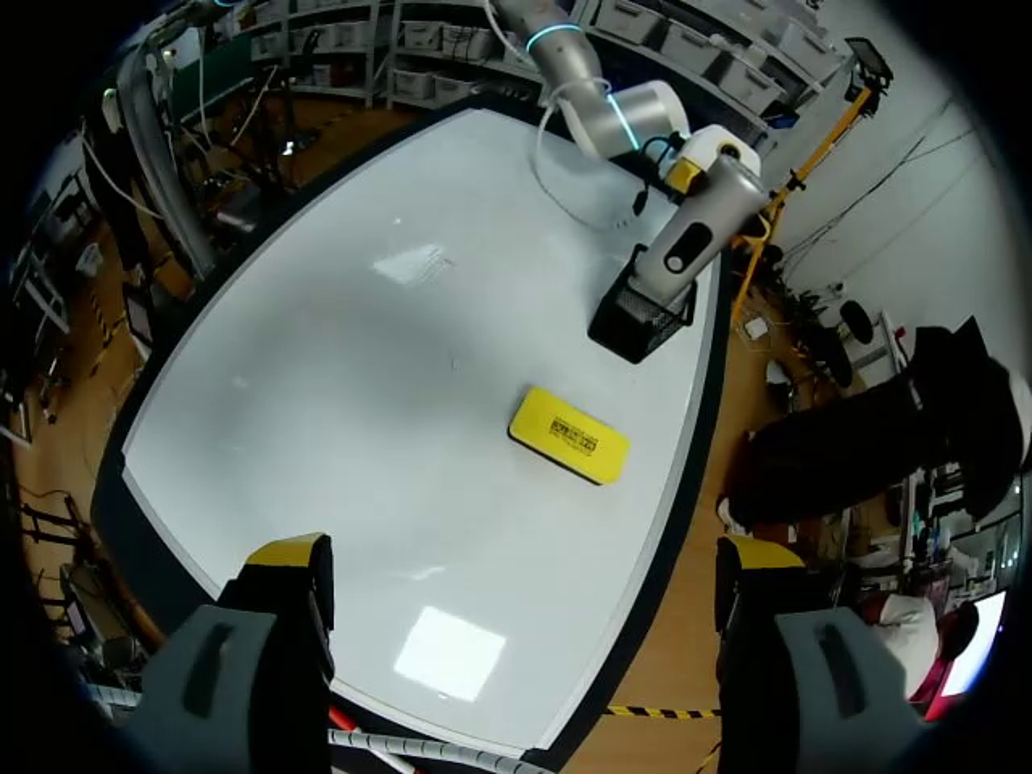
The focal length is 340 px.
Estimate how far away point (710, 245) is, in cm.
22.0
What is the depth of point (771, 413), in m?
1.506
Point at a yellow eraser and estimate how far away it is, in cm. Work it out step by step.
Pixel: (545, 423)
Opposite edges: (519, 409), (621, 465)
Apparent span = √((621 − 519)² + (465 − 409)²) = 116 px
Actual span ≈ 10.8 cm
Distance = focal length × actual span ÷ apparent span = 340 × 10.8 ÷ 116 = 31.7 cm
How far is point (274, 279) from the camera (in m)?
0.304
